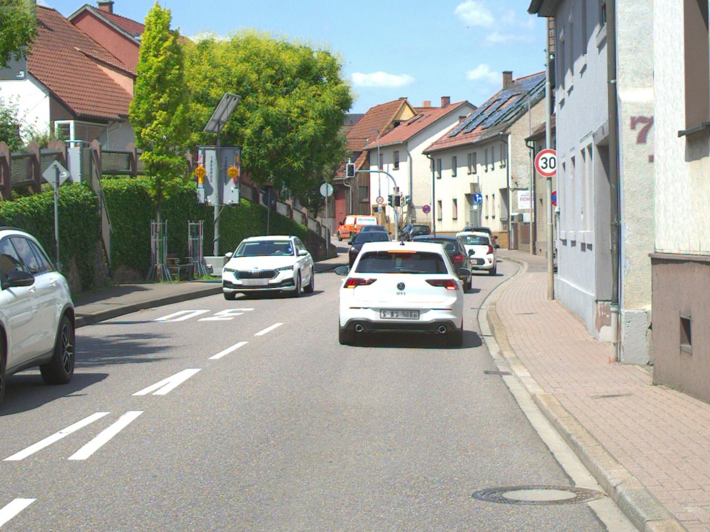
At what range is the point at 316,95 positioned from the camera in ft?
201

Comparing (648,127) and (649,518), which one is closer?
(649,518)

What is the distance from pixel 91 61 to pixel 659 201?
52144mm

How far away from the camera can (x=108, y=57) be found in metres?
71.1

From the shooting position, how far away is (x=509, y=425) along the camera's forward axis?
13811 mm

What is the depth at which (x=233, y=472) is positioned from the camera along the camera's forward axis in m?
10.9

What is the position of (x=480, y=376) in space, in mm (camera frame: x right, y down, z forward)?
(1415, 1241, 18805)

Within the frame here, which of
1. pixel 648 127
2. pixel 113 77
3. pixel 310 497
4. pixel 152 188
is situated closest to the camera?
pixel 310 497

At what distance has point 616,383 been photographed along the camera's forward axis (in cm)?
1771

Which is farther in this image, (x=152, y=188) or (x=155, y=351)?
(x=152, y=188)

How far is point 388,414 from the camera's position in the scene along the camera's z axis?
1457cm

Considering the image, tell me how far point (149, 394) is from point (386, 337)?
718cm

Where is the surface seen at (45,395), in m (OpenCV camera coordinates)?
(-3.00, 1.25, 16.33)

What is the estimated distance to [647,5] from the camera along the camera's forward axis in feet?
64.4

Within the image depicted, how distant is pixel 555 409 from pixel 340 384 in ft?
11.5

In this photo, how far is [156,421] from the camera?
541 inches

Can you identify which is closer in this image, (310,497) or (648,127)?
(310,497)

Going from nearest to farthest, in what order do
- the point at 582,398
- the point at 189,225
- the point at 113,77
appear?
the point at 582,398 → the point at 189,225 → the point at 113,77

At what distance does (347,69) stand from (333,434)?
51.5m

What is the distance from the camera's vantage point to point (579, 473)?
11.2m

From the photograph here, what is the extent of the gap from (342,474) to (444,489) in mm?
873

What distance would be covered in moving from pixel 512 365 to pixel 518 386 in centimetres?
300

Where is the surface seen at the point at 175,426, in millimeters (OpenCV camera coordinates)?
(-1444, 1286, 13511)
